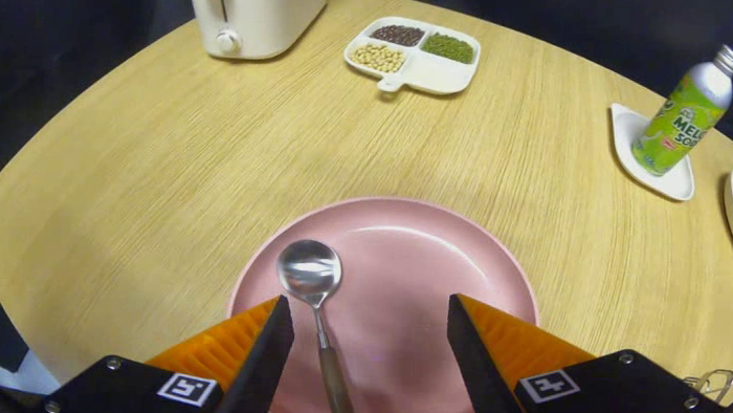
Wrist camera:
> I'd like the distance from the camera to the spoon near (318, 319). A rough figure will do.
About 21 cm.
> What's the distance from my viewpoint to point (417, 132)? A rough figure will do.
About 32 cm.
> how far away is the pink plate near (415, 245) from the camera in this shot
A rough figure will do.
About 25 cm.
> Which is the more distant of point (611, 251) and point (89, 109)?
Point (89, 109).
